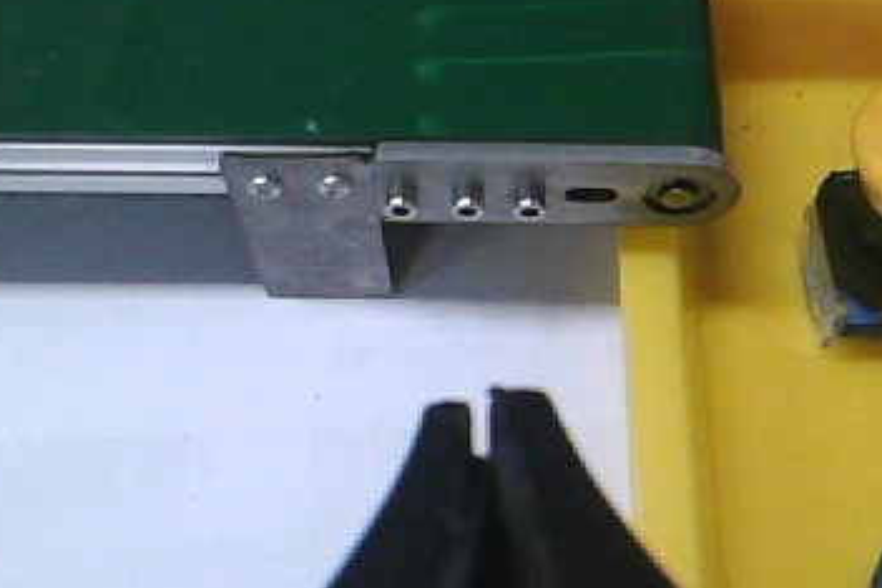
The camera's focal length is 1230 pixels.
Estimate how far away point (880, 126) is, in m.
0.263
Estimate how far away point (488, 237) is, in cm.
33.9
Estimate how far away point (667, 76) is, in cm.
27.9
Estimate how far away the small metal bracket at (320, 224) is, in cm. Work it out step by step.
Real size: about 3.3 cm
Opposite edges: (242, 224), (380, 224)
Size in pixels = 380 - 242 = 138 px
Distance = focal length * real size / size in pixels = 1230 * 3.3 / 138 = 29.4 cm
